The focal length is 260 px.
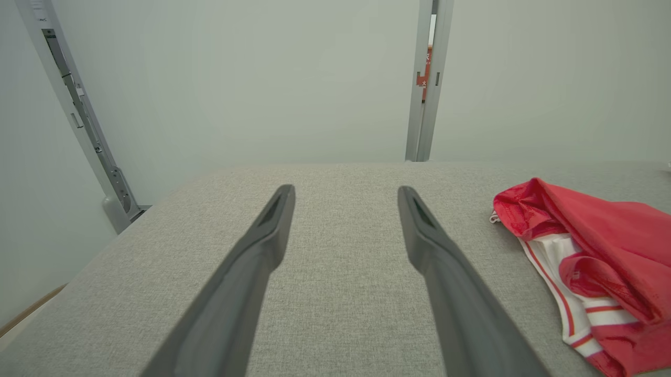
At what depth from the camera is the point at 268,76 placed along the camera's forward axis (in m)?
0.706

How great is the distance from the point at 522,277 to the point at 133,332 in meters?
0.362

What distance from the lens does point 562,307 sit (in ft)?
0.681

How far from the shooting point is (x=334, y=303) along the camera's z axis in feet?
0.754

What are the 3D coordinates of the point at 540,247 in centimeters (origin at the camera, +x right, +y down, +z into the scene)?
(21.6, 7.3, 26.4)

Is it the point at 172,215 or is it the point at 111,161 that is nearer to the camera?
the point at 172,215

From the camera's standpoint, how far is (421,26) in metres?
0.638

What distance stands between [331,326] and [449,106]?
2.284 feet

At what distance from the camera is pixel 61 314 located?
23.2 cm

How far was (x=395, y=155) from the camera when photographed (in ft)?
2.639

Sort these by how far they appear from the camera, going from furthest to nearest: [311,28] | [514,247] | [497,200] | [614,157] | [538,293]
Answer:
[614,157], [311,28], [497,200], [514,247], [538,293]

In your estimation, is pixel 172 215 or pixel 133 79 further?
pixel 133 79

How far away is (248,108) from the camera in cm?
75.1

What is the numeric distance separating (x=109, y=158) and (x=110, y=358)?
0.904m

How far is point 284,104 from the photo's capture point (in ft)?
2.437

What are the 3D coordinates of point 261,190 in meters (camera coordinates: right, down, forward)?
(-0.121, 0.018, 0.412)

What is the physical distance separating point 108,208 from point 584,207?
954 millimetres

